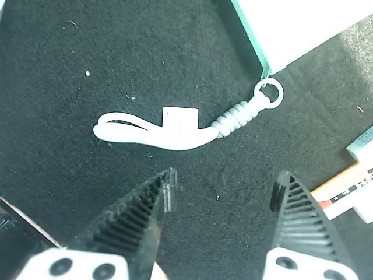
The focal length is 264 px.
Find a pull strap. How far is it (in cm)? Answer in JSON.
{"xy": [156, 131], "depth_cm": 22.1}
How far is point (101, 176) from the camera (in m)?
0.233
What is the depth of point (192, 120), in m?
0.221
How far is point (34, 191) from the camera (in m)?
0.233
